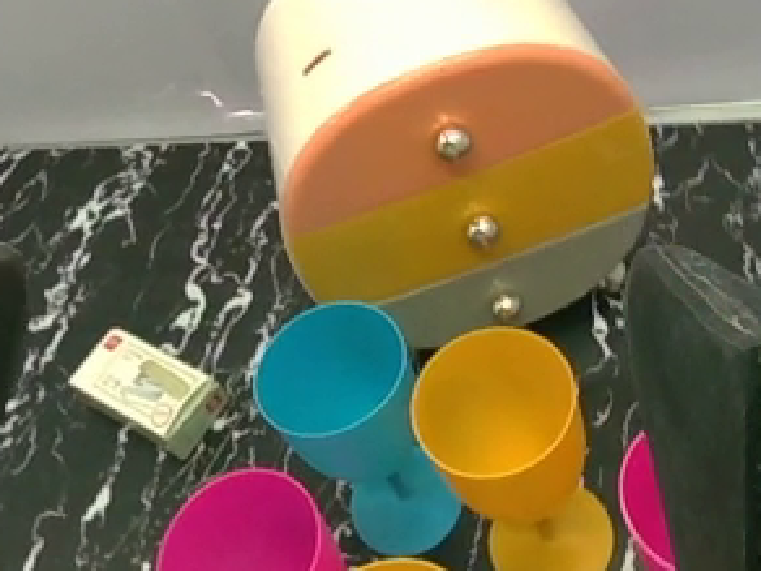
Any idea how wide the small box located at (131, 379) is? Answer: 5.6 cm
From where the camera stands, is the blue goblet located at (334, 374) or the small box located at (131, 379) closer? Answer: The blue goblet is in front.
